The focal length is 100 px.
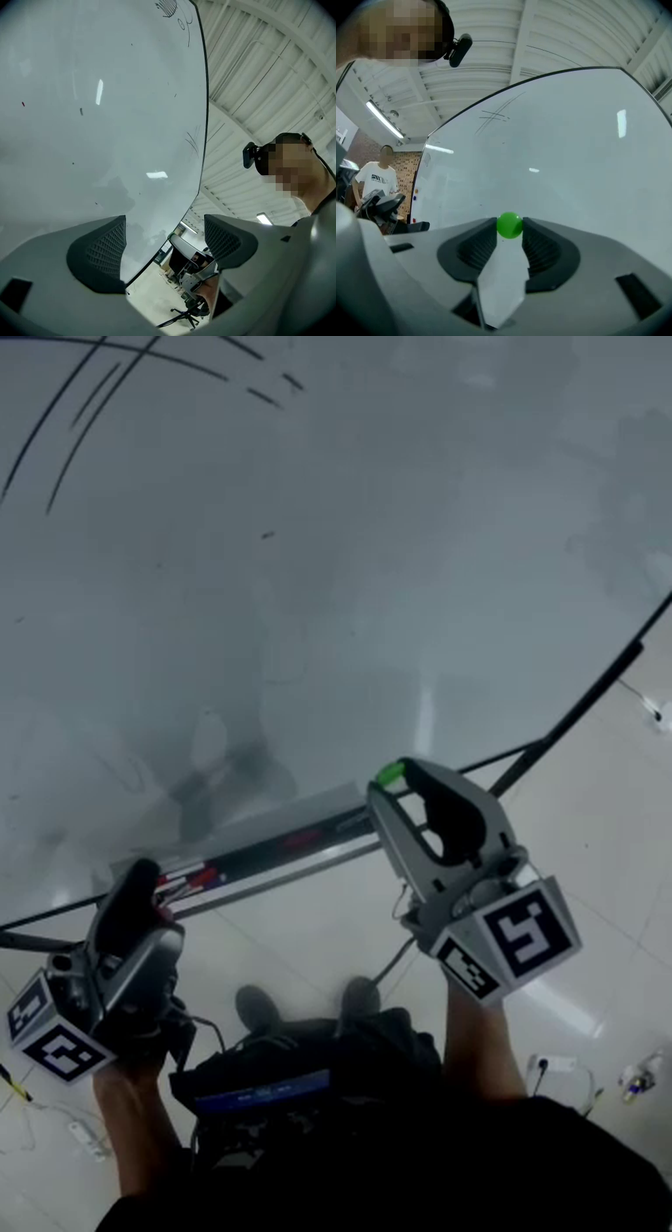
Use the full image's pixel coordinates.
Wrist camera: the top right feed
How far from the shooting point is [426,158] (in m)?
0.519

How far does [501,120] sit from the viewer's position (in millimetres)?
287

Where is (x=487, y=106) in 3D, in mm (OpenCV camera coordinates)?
(-70, -247, 359)

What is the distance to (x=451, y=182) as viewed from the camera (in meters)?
0.310

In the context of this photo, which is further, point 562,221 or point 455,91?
point 455,91

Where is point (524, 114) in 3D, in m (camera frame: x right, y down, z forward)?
(0.056, -0.150, 0.254)

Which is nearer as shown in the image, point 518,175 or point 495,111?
point 518,175

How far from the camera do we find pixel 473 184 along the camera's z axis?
0.259m

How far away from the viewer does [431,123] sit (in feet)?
6.745

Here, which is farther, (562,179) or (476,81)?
(476,81)

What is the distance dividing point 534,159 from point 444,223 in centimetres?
33.5

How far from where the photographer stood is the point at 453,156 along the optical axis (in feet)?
1.156

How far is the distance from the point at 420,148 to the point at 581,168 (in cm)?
361.9

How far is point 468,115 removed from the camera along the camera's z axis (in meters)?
0.409

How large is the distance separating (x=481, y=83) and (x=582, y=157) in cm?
176.2

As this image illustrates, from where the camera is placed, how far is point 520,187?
19.7 cm

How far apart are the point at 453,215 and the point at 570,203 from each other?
0.972ft
